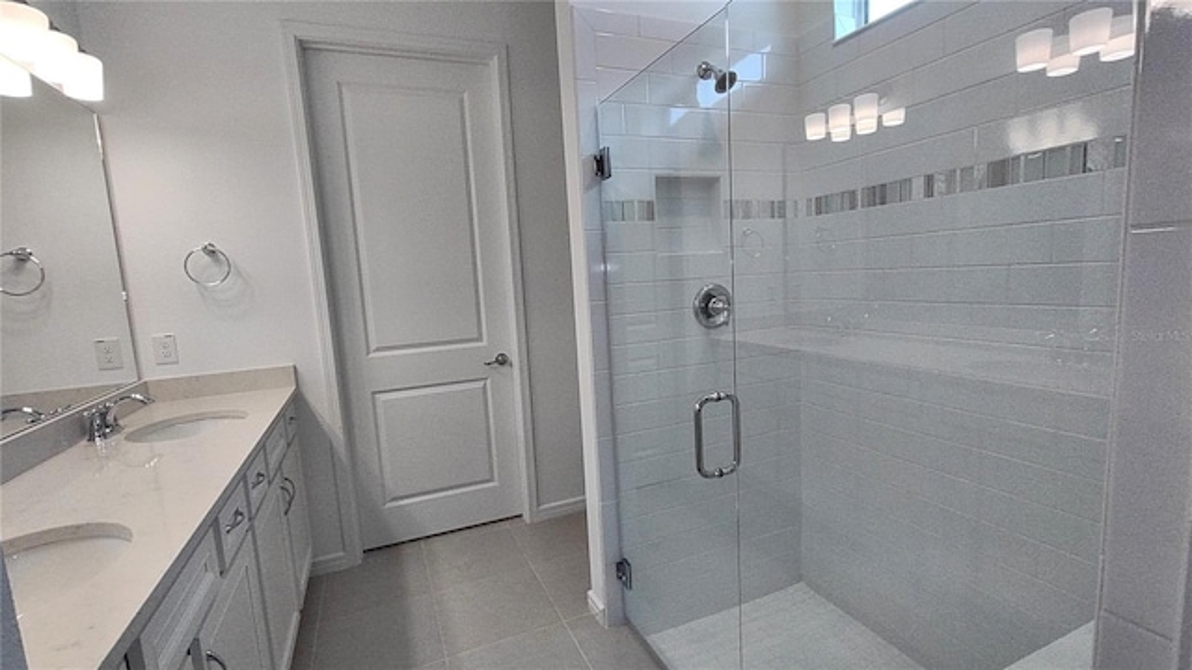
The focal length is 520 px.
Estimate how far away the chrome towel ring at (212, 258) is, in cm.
206.7
